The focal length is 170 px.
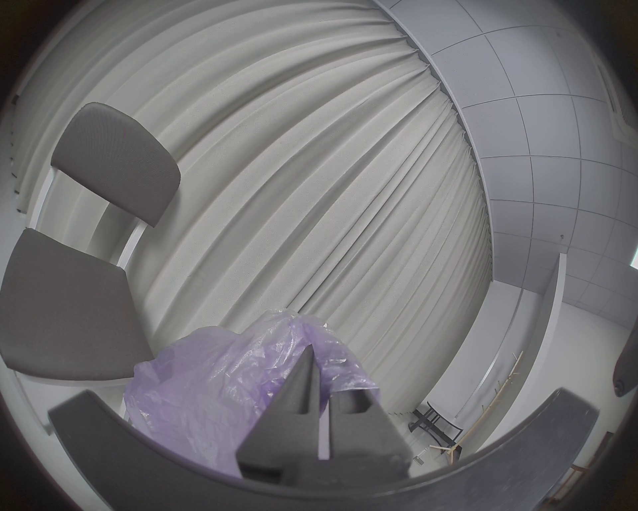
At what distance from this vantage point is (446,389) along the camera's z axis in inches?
67.80

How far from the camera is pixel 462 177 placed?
1.22 meters

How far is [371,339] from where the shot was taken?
0.98 meters

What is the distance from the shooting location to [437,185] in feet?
3.44

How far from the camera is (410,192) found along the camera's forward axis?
36.89 inches

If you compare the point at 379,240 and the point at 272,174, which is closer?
the point at 272,174

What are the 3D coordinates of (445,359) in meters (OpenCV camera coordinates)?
(1.716, 1.406, 1.791)

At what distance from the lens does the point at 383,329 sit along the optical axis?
1.01 metres

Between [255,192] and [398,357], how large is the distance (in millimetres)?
1479

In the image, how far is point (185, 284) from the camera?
522 mm

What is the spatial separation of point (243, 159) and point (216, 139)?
130mm

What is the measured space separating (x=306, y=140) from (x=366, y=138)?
35.2cm

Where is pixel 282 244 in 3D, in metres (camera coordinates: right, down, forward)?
(-0.137, -0.045, 0.642)

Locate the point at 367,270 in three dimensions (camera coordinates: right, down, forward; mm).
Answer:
(257, 77, 895)

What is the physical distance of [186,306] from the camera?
577mm

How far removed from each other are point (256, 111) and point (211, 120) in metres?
0.18

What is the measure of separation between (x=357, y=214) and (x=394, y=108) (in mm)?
784

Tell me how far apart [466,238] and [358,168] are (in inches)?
55.53

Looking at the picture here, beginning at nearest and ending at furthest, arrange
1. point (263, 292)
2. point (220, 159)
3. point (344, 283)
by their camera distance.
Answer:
point (220, 159) < point (263, 292) < point (344, 283)

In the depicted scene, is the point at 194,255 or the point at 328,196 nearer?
the point at 194,255

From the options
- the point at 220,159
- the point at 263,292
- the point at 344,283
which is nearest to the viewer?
the point at 220,159

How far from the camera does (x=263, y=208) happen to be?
642mm
